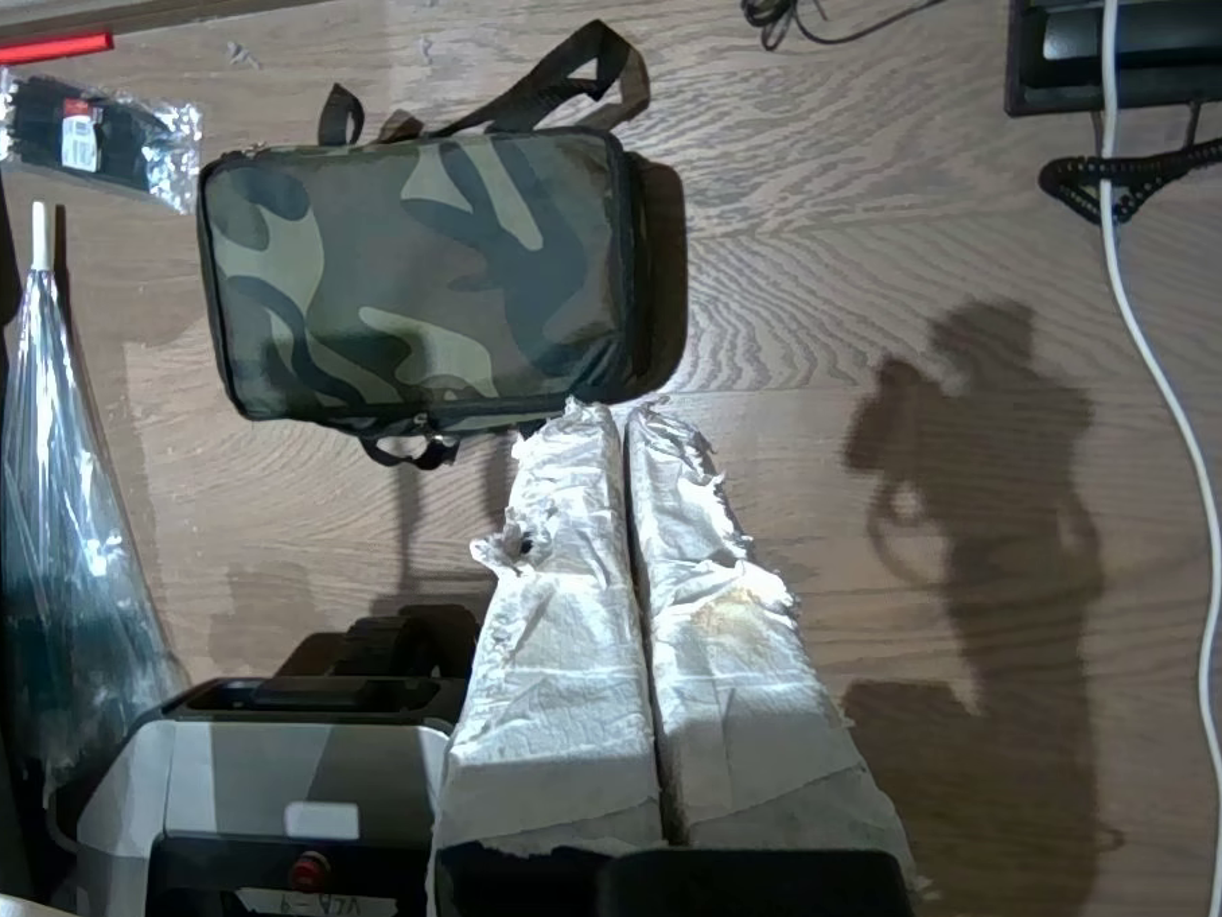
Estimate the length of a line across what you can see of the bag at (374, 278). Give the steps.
Actual size: about 33.4 cm
Edge pixels: (210, 320), (641, 212)
Size in the image = sqrt((641 - 210)^2 + (320 - 212)^2) = 444 px
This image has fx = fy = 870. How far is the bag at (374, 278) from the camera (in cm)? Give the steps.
Depth = focal length * actual size / size in the image = 870 * 33.4 / 444 = 65.4 cm
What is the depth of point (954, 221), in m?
0.70
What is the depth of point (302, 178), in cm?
62.5
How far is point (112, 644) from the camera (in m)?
0.94
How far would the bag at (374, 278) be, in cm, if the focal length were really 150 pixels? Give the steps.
Depth = focal length * actual size / size in the image = 150 * 33.4 / 444 = 11.3 cm
